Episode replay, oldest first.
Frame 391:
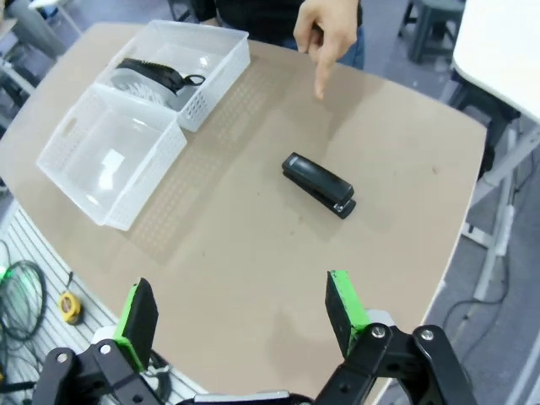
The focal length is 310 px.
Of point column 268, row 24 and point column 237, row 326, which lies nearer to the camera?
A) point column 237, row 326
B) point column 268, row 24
A) point column 237, row 326
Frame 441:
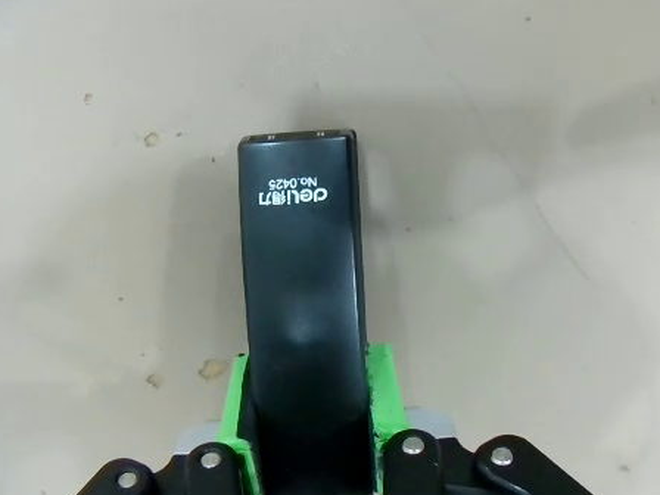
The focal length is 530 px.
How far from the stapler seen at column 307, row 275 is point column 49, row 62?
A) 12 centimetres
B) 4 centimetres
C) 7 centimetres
A) 12 centimetres
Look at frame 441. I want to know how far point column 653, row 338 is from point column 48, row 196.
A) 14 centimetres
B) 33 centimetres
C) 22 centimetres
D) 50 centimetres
C) 22 centimetres
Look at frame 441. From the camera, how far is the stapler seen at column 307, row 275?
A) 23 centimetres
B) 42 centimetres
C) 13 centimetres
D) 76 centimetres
C) 13 centimetres
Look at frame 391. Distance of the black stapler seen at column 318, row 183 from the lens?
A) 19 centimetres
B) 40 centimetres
B) 40 centimetres
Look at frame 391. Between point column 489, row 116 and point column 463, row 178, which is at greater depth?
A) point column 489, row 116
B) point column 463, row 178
A) point column 489, row 116
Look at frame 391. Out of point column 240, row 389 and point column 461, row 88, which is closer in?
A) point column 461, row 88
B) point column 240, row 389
B) point column 240, row 389
